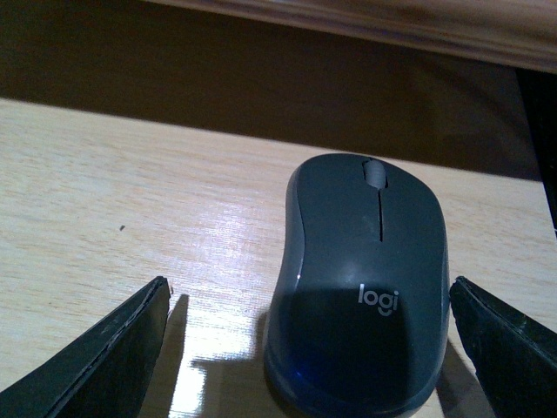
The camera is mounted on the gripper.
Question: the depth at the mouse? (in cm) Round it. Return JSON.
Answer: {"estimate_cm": 10}

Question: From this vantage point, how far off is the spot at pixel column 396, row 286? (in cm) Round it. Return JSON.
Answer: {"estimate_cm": 10}

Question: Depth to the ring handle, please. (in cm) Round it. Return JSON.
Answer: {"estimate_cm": null}

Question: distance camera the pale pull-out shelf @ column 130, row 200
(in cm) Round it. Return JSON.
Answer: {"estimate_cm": 14}

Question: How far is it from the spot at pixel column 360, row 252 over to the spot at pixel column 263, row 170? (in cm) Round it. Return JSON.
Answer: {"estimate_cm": 6}

